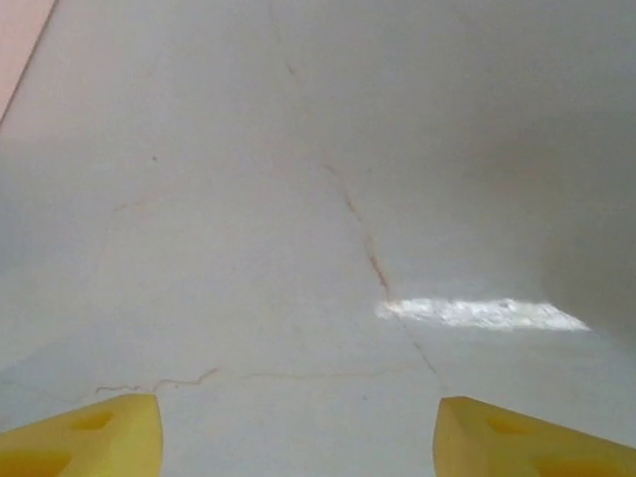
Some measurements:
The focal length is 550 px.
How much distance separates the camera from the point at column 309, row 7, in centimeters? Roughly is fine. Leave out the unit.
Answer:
12
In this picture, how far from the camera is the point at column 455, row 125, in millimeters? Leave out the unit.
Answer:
109
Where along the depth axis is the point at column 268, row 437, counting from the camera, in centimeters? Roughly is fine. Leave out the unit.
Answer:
18
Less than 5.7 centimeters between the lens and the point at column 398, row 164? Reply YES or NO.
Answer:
NO
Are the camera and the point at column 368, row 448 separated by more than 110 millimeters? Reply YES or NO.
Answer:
YES
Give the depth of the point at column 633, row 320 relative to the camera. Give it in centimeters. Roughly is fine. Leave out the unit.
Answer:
10
